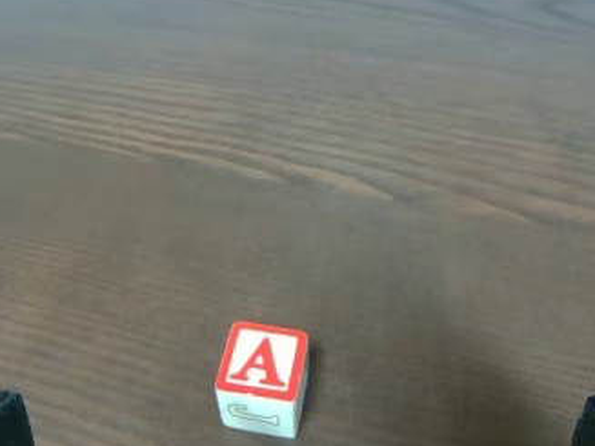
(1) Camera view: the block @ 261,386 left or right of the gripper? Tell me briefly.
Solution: Pretty sure it's left.
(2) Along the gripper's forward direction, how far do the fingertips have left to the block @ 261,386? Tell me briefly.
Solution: Close to 9.3 cm.
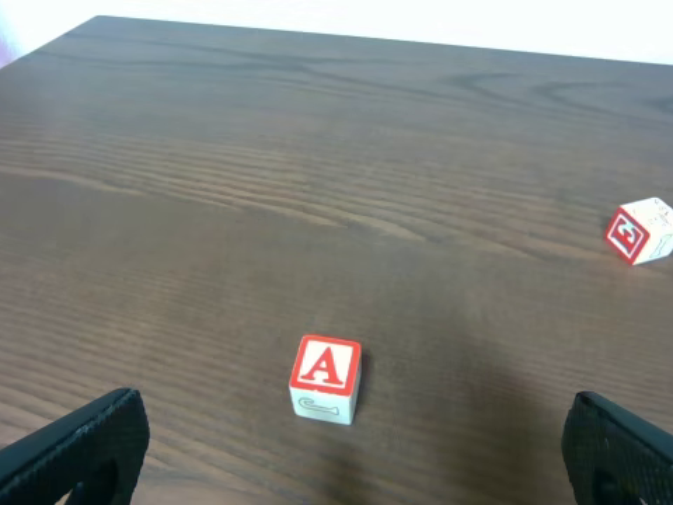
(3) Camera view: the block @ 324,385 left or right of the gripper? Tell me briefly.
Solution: Pretty sure it's left.
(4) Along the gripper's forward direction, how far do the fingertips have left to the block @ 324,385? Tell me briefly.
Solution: Close to 9.3 cm.
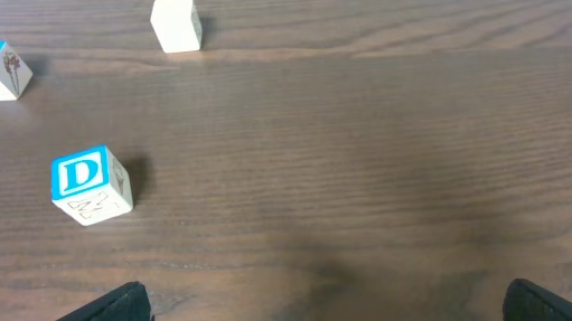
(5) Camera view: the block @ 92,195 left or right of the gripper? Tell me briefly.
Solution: Pretty sure it's left.
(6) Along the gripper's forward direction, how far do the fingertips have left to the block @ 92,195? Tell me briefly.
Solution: Close to 10.0 cm.
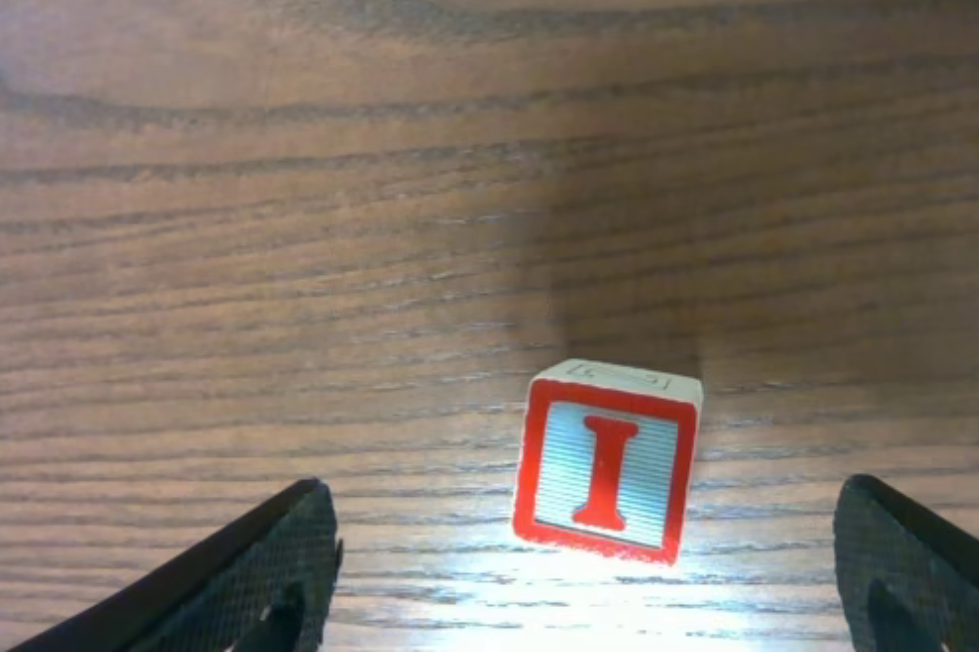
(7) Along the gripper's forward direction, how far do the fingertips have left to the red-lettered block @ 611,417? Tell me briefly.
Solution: Close to 1.6 cm.
